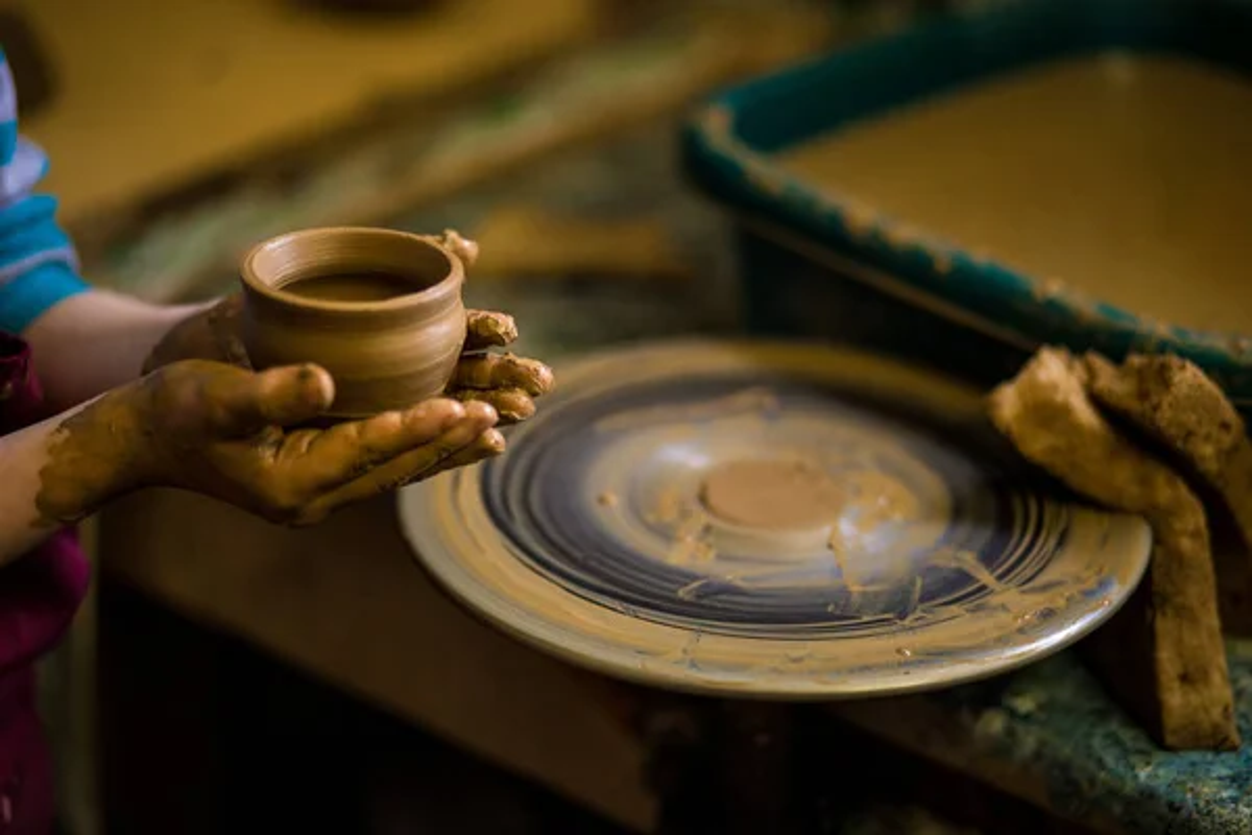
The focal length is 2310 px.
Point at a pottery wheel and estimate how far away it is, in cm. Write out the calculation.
Position in the image: (775, 525)
Endpoints: (399, 499), (1144, 556)
Apparent size = sqrt((1144 - 399)^2 + (556 - 499)^2) = 747 px
Real size: about 29.6 cm
Depth = focal length * real size / apparent size = 2310 * 29.6 / 747 = 91.5 cm
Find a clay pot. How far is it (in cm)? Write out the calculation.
Position in the image: (359, 312)
Endpoints: (245, 293), (464, 328)
Apparent size = sqrt((464 - 245)^2 + (328 - 293)^2) = 222 px
Real size: about 7.7 cm
Depth = focal length * real size / apparent size = 2310 * 7.7 / 222 = 80.1 cm
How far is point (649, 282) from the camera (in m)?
1.310
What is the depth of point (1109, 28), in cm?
135.9
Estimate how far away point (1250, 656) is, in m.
0.959
